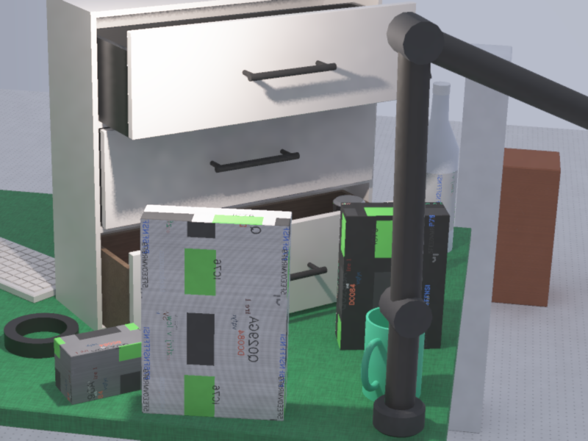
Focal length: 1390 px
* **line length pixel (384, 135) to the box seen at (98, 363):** 4.6 metres
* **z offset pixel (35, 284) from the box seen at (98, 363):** 0.3 metres
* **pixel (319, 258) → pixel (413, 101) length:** 0.5 metres
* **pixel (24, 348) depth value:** 2.0 metres
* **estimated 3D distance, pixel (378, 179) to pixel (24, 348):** 3.9 metres
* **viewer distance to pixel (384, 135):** 6.4 metres
